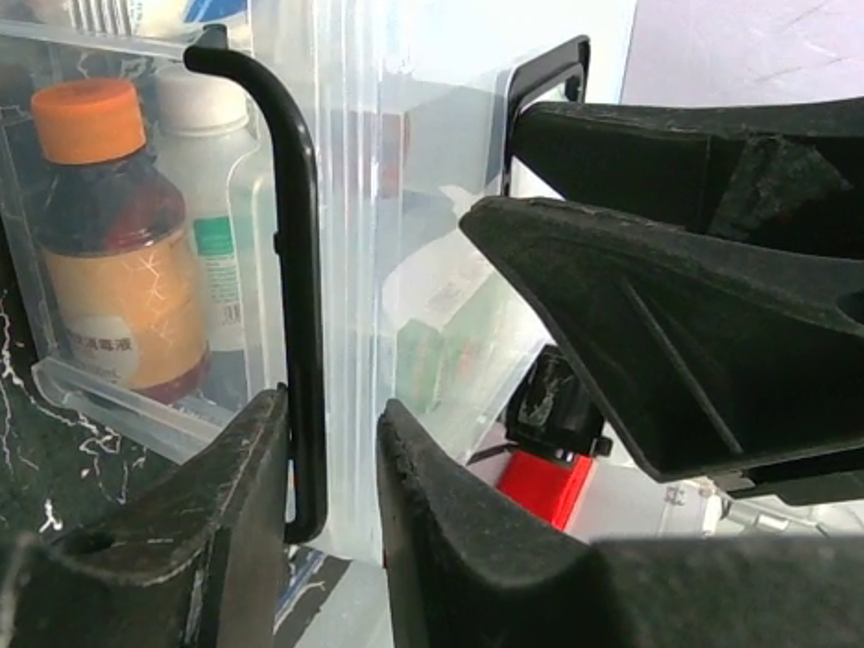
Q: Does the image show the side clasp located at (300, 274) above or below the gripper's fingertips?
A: Above.
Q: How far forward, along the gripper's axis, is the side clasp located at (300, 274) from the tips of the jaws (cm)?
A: 0.7 cm.
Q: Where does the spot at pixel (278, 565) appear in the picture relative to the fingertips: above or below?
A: Below.
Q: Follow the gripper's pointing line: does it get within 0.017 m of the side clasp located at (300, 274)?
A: no
